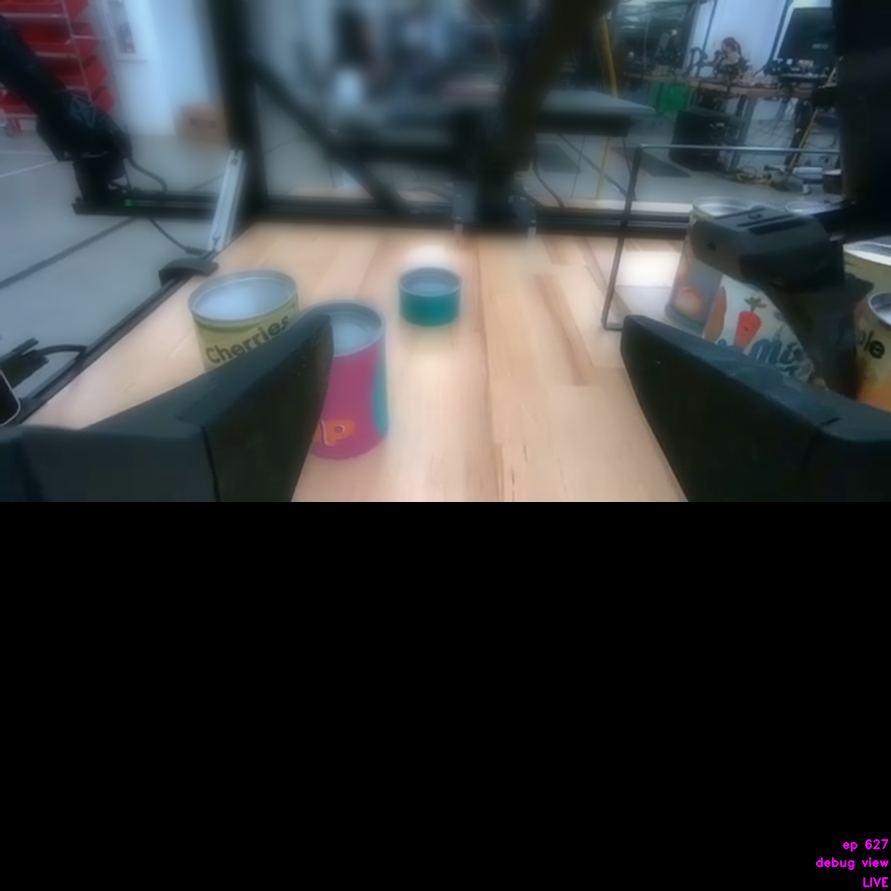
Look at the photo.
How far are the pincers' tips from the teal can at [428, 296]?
Roughly 32.4 centimetres.

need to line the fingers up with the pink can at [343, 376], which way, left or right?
Left.

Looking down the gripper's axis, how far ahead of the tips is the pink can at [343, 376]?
Roughly 13.0 centimetres.

